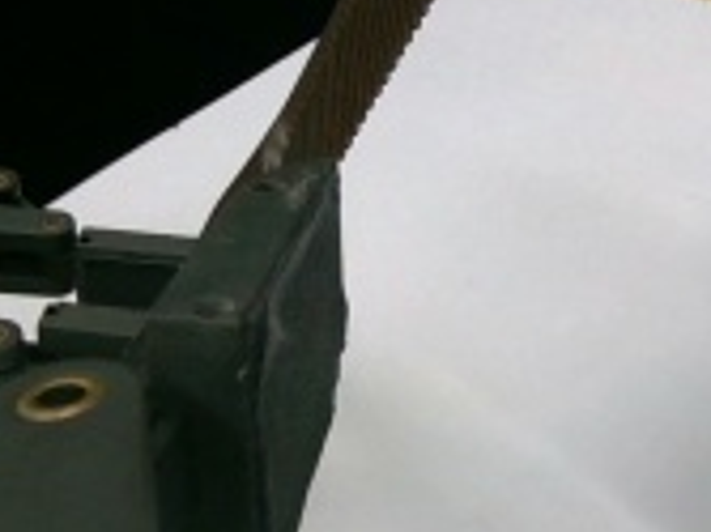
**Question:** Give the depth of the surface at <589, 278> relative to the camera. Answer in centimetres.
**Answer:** 36.2 cm

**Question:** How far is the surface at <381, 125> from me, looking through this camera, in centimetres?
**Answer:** 49.0 cm

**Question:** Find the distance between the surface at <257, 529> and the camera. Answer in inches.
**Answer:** 3.1 in

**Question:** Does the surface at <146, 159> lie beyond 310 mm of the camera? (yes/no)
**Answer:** yes

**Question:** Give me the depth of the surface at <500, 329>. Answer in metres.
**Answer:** 0.359 m

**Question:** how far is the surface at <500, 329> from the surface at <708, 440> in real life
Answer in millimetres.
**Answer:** 93 mm

